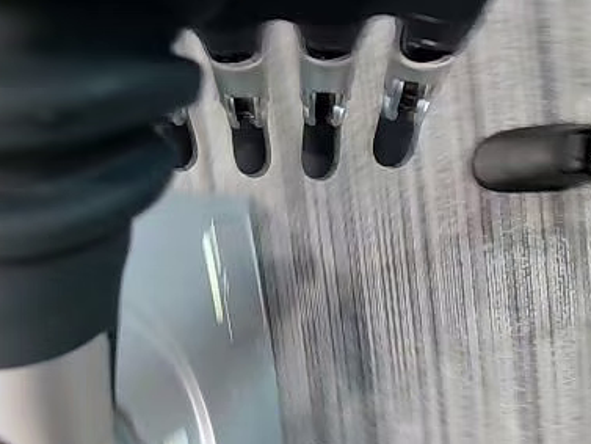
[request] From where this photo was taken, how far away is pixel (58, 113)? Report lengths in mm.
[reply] About 50 mm.
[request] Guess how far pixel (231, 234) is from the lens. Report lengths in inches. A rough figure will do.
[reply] About 21 in.
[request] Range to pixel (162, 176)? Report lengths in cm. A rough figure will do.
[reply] About 7 cm.
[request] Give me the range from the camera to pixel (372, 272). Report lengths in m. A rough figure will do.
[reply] About 0.60 m.
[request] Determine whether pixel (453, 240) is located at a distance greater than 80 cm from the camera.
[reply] Nope.
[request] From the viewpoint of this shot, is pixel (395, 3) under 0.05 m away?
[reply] Nope.
